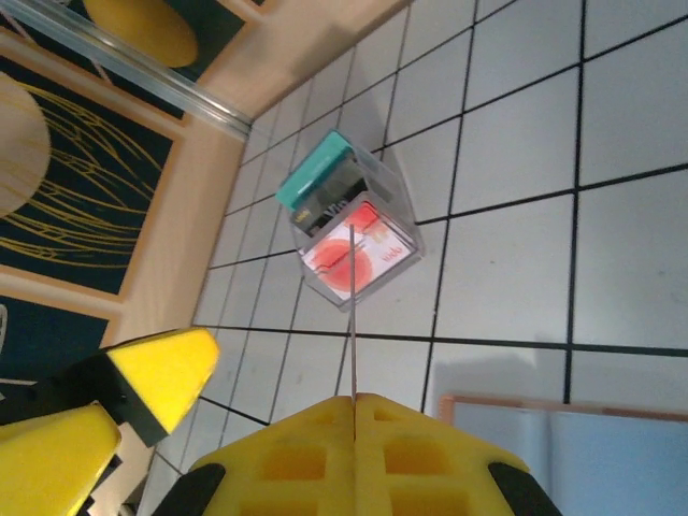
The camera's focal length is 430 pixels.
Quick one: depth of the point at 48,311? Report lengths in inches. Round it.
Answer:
26 in
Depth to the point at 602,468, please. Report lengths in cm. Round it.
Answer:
20 cm
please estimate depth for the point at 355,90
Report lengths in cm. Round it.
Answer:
54 cm
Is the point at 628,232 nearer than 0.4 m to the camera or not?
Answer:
yep
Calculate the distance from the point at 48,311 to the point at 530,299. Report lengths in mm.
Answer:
697 mm
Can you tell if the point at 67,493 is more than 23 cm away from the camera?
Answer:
nope
